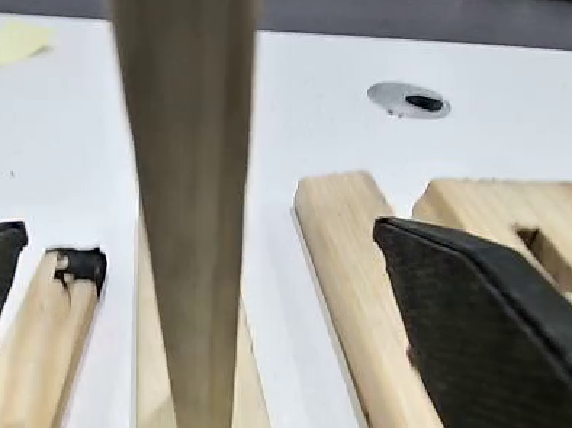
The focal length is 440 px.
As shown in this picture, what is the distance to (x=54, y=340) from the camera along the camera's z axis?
0.136 meters

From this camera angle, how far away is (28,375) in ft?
0.410

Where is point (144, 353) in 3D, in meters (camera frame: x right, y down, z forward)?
(-0.044, 0.044, 0.132)

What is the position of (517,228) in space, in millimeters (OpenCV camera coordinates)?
(91, 6, 189)

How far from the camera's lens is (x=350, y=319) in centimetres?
15.8

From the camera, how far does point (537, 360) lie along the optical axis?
0.059 metres

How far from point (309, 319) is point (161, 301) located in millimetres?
121

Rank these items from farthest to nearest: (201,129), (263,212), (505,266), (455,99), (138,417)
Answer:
1. (455,99)
2. (263,212)
3. (138,417)
4. (505,266)
5. (201,129)

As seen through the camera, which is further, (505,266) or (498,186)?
(498,186)

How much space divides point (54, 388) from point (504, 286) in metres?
0.124

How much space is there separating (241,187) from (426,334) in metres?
0.051

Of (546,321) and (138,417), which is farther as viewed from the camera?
(138,417)

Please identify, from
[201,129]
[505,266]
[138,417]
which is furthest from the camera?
[138,417]

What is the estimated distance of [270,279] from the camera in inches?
7.49

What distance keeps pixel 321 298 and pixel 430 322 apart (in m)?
0.107

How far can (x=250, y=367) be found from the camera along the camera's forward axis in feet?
0.457

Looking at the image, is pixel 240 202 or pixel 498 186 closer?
pixel 240 202

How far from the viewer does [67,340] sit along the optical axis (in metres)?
0.137

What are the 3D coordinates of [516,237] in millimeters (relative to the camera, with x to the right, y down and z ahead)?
(88, 9, 184)

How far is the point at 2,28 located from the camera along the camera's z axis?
1.111 ft

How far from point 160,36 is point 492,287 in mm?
56

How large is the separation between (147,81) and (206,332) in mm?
44

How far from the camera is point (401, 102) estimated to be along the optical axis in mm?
355
